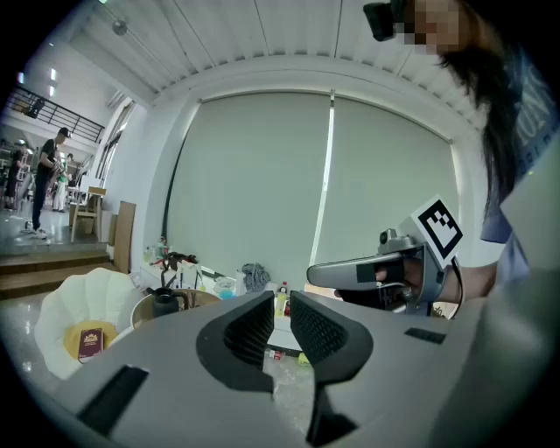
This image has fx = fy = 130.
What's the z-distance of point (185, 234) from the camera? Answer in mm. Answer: roughly 1258 mm
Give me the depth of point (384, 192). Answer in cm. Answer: roughly 96.8 cm
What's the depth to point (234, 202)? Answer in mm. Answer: roughly 1161 mm
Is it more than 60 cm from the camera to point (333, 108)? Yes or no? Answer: yes
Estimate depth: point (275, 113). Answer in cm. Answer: roughly 112.6 cm
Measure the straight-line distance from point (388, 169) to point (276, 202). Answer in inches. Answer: roughly 41.6 in
